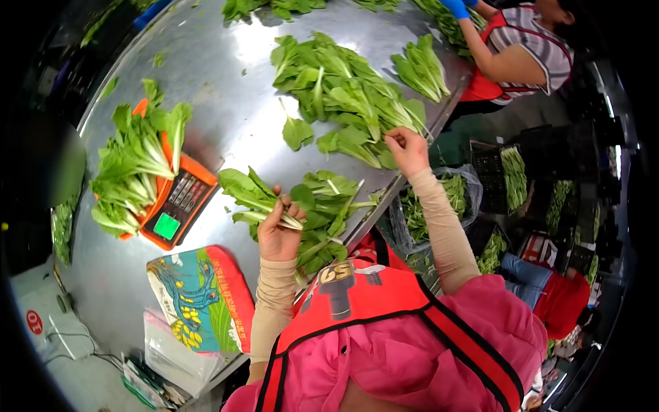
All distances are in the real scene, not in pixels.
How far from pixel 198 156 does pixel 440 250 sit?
0.583 metres

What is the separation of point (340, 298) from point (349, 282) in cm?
3.7

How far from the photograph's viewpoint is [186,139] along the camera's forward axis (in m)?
0.447

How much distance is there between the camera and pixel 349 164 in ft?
1.642

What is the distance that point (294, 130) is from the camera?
46.0 centimetres

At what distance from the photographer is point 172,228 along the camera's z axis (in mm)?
413

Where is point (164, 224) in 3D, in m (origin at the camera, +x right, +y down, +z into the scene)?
(-0.371, 0.052, 0.398)

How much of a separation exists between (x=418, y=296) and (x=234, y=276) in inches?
16.29

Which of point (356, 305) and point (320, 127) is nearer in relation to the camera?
point (356, 305)

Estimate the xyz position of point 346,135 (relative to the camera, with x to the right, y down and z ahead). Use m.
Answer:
(0.058, -0.151, 0.456)

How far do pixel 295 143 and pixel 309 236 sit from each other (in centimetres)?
21.3

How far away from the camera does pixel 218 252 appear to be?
0.454 m

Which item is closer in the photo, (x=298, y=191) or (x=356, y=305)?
(x=356, y=305)

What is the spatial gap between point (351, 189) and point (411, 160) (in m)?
0.169

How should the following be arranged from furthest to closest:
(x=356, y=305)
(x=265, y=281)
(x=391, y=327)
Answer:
(x=265, y=281)
(x=356, y=305)
(x=391, y=327)

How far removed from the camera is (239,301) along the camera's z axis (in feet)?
1.550

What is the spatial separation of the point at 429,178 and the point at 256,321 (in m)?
0.403

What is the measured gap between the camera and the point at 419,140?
35.0cm

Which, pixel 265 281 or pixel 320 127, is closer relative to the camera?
pixel 265 281

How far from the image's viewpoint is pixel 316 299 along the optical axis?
27.2 cm

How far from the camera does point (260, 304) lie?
32.3 cm

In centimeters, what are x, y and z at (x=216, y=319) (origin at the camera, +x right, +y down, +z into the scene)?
(-28.9, 32.2, 46.6)

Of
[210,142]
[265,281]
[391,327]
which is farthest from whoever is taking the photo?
[210,142]
